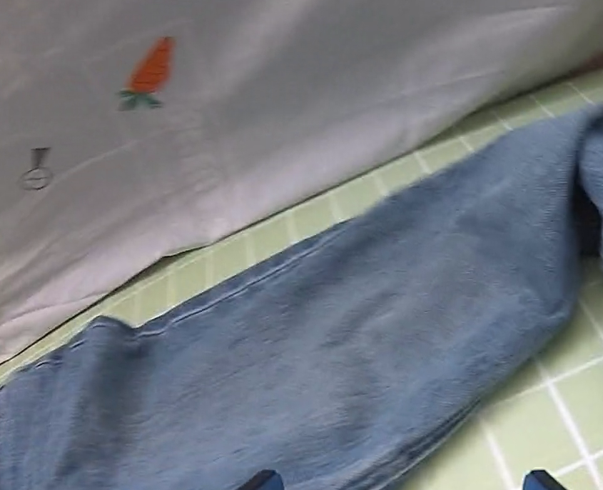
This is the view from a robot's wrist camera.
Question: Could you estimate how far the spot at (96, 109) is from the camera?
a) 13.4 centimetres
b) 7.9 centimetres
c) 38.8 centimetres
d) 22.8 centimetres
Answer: c) 38.8 centimetres

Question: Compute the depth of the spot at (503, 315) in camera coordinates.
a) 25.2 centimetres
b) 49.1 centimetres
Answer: a) 25.2 centimetres

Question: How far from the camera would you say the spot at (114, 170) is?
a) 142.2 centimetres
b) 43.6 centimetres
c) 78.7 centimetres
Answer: b) 43.6 centimetres

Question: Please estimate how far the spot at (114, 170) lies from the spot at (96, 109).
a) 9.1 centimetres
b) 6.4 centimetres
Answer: b) 6.4 centimetres

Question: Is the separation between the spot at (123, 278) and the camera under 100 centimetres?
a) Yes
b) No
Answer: a) Yes

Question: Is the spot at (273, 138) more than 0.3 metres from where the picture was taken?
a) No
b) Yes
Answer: b) Yes

